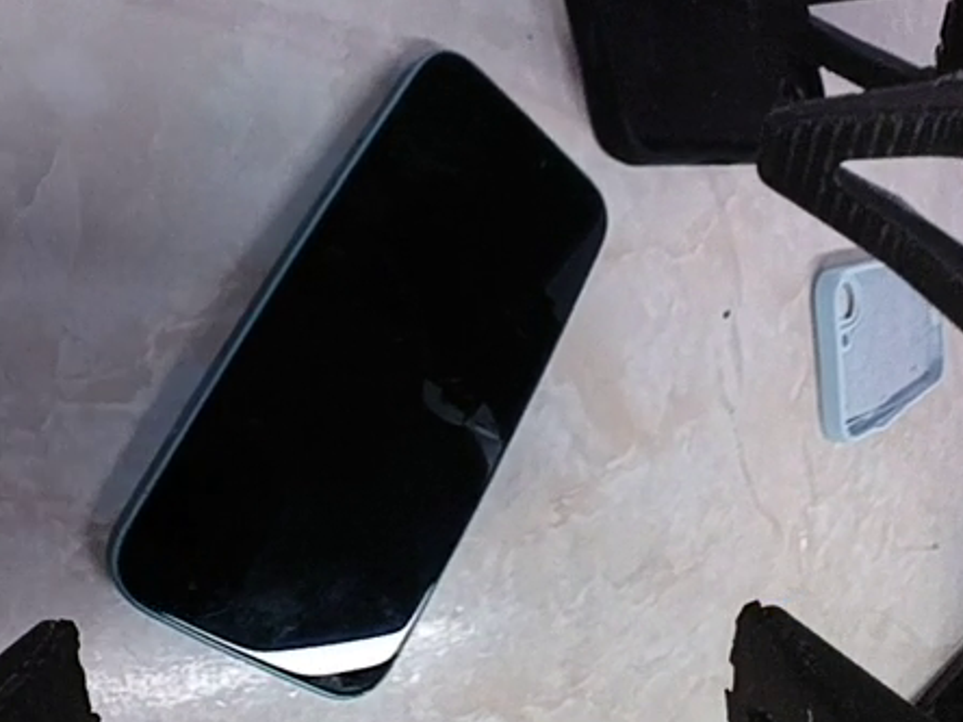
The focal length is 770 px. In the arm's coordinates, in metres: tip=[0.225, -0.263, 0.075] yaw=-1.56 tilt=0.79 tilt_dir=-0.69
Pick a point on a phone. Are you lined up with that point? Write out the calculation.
Phone: at (298, 514)
Going straight down, the gripper lands at: (239, 570)
Gap right in the image: about 0.014 m
Gap up in the image: about 0.011 m
Image right, in the arm's axes = (cos(yaw), sin(yaw)) = (cos(-1.56), sin(-1.56)) = (0.011, -1.000)
Image up, in the arm's axes = (-sin(yaw), cos(yaw)) = (1.000, 0.011)
Move = gap right * image right + gap up * image up = 0.014 * (0.011, -1.000) + 0.011 * (1.000, 0.011) = (0.011, -0.014) m
Target = tip + move = (0.225, -0.263) + (0.011, -0.014) = (0.236, -0.277) m
Distance to move = sqrt(0.011^2 + (-0.014)^2) = 0.018 m
Lined up (within 0.02 m)? 0.018 < 0.02, so yes
